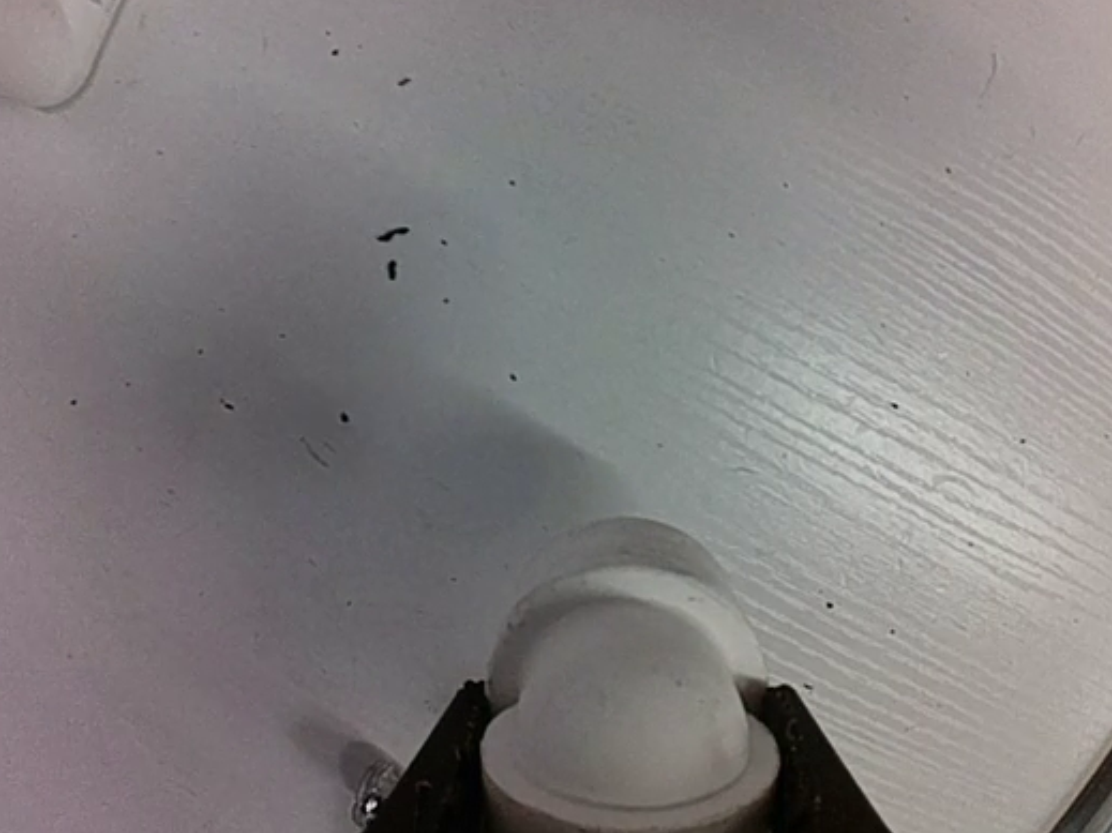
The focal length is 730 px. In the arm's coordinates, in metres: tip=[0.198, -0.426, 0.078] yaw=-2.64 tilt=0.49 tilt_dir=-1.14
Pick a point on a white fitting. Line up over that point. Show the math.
White fitting: pixel (622, 667)
Spot straight below the gripper: (637, 713)
Offset right in the picture ≈ -0.002 m
Offset up in the picture ≈ 0.017 m
Picture right, in the arm's axes = (cos(yaw), sin(yaw)) = (cos(-2.64), sin(-2.64)) = (-0.877, -0.481)
Picture up, in the arm's axes = (-sin(yaw), cos(yaw)) = (0.481, -0.877)
Move = offset right × picture right + offset up × picture up = -0.002 × (-0.877, -0.481) + 0.017 × (0.481, -0.877) = (0.010, -0.014) m
New position = tip + move = (0.198, -0.426) + (0.010, -0.014) = (0.208, -0.440) m
Distance to move = √(0.010² + (-0.014)²) = 0.017 m
Lined up before moving (within 0.02 m)? 0.017 < 0.02, so yes
